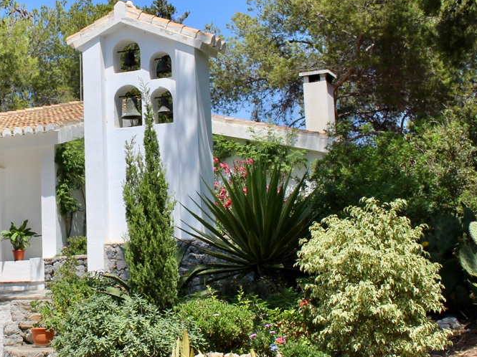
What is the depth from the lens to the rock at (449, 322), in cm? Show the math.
Edges: (436, 323), (460, 323)
True size across the line of sight: about 24.7 cm
Size in the image = 460 - 436 = 24 px
Focal length: about 650 px
Distance from the camera = focal length * true size / size in the image = 650 * 24.7 / 24 = 669.0 cm
